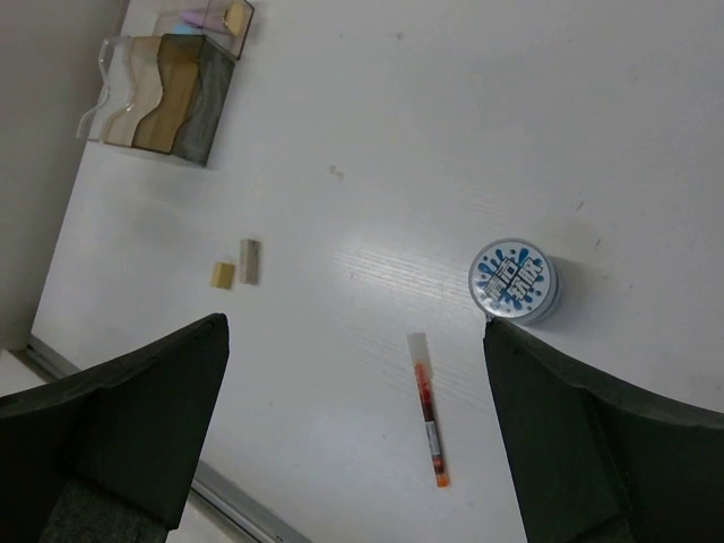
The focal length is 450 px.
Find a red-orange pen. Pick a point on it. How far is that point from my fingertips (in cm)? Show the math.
Where the fingertips would meet: at (354, 325), depth ≈ 14.9 cm
Red-orange pen: at (415, 339), depth ≈ 43.6 cm
Forward = object depth - fingertip depth = 43.6 - 14.9 = 28.7 cm
Right of the fingertips ≈ 4.9 cm
Down from the fingertips ≈ 5.1 cm
Distance = sqrt(forward^2 + right^2 + down^2) = sqrt(28.7^2 + 4.9^2 + 5.1^2) = 29.6 cm
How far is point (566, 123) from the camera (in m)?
0.398
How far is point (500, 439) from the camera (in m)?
0.388
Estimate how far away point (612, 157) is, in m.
0.377
